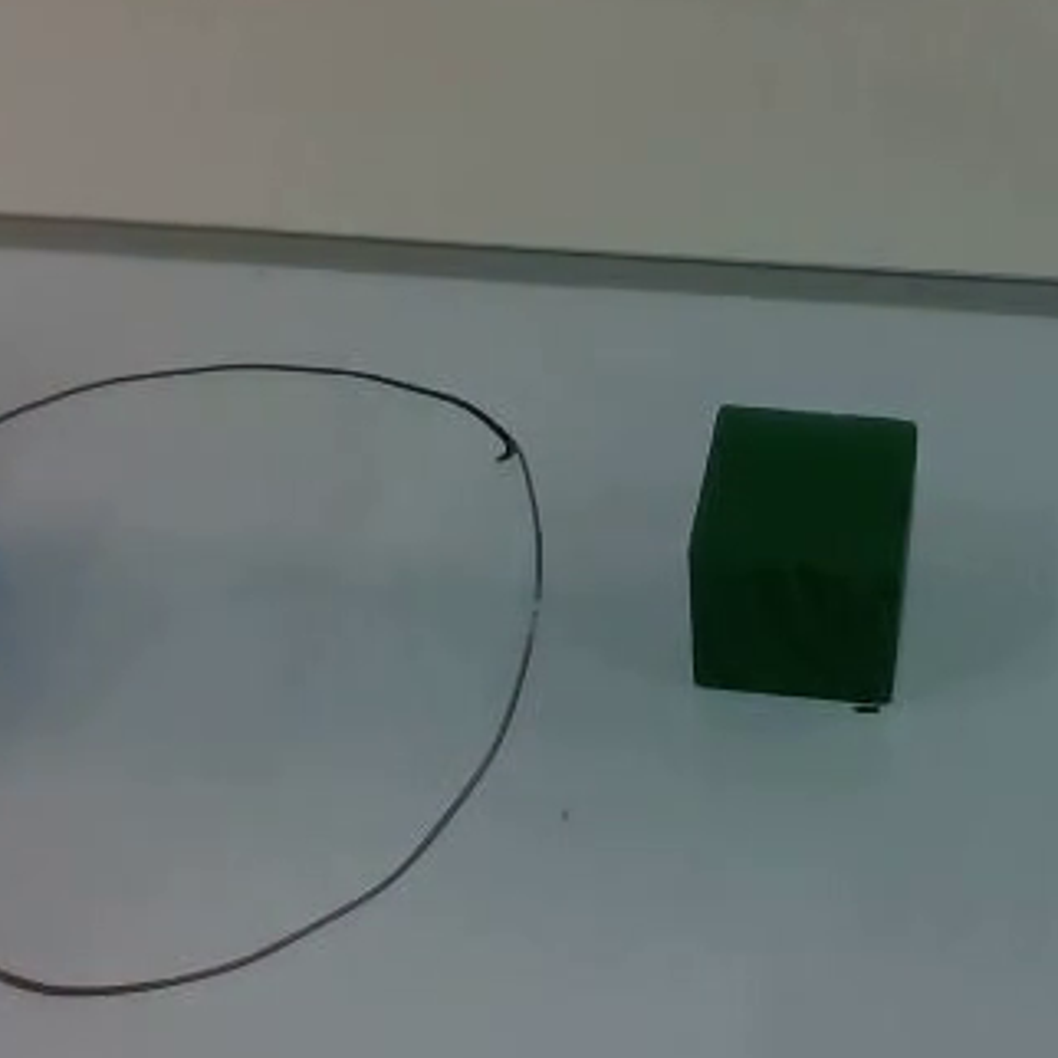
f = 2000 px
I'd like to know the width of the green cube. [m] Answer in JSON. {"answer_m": 0.05}
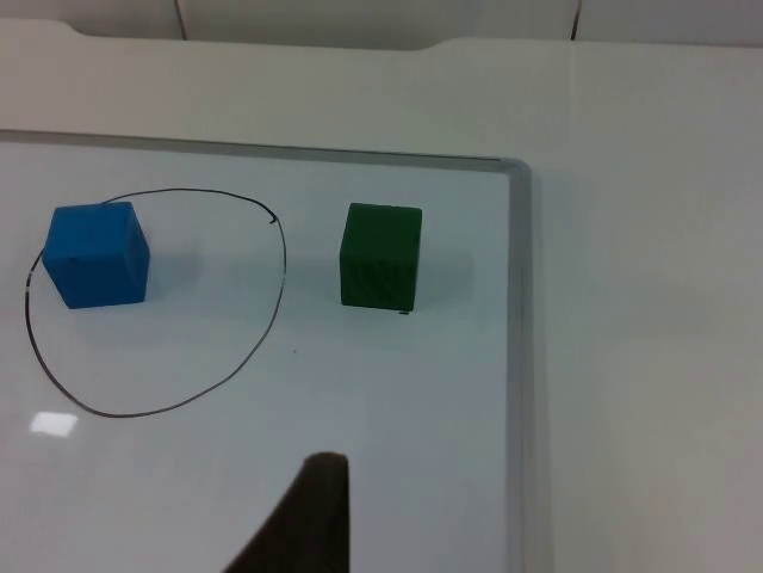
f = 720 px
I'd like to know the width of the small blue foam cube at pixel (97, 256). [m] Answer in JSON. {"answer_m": 0.07}
